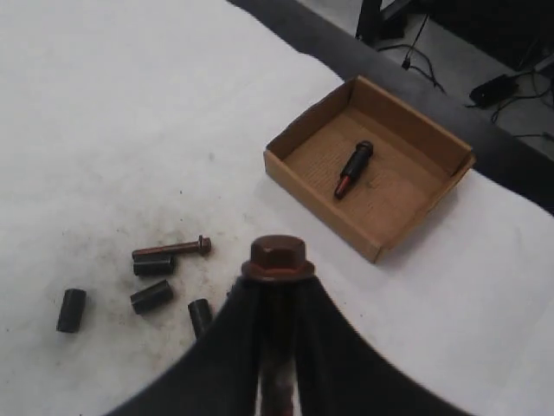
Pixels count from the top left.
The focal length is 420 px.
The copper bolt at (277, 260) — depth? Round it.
11cm
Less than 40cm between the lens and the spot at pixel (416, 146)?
no
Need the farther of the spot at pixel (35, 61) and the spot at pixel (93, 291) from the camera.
the spot at pixel (35, 61)
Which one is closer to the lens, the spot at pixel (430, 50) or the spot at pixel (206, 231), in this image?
the spot at pixel (206, 231)
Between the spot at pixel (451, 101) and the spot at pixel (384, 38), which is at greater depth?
the spot at pixel (384, 38)
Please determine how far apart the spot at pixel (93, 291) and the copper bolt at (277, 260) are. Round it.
34cm
